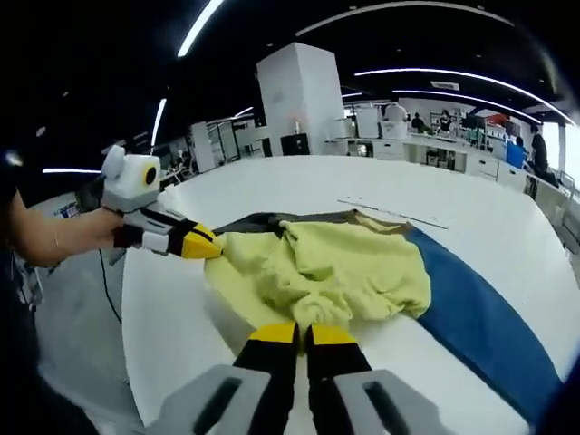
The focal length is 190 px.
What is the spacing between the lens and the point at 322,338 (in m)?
0.093

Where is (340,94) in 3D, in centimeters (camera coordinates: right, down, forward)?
(70.3, -237.3, 259.1)

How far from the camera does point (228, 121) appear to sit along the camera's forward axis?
5.420 meters

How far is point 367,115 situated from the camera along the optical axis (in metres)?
1.903

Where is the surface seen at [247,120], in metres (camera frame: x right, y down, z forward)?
(-1.725, -3.810, 5.460)

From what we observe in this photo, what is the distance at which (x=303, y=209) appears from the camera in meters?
0.471

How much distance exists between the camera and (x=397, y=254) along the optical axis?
255 millimetres

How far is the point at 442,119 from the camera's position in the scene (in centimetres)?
342.5

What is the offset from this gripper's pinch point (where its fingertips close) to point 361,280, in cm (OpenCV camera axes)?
(5.9, -0.2, 7.6)

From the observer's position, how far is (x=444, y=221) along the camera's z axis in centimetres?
32.4

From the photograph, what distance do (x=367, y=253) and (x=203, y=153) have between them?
259.04 inches

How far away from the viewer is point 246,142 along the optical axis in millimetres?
5726

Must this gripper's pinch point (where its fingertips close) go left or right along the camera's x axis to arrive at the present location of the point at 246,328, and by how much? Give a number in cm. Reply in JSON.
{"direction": "left", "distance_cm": 7.6}

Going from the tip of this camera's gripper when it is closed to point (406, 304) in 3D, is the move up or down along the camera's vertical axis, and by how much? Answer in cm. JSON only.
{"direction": "down", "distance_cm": 2.6}

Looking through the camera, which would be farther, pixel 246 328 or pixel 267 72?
pixel 267 72

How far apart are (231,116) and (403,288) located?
6971 millimetres

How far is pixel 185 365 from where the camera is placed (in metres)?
0.159

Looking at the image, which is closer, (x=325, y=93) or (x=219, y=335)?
(x=219, y=335)

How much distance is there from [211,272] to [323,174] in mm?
652

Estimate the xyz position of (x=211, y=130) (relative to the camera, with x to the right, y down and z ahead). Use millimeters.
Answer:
(-2932, -3431, 5260)

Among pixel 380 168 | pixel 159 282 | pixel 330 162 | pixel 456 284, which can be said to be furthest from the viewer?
pixel 330 162

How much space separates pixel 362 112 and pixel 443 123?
3825 millimetres

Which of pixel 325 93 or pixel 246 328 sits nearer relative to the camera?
pixel 246 328

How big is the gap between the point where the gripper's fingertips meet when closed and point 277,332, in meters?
0.038

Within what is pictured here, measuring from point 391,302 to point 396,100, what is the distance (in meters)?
7.355

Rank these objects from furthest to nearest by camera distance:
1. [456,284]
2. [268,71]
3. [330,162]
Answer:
[268,71] > [330,162] > [456,284]

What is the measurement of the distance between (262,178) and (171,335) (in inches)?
29.75
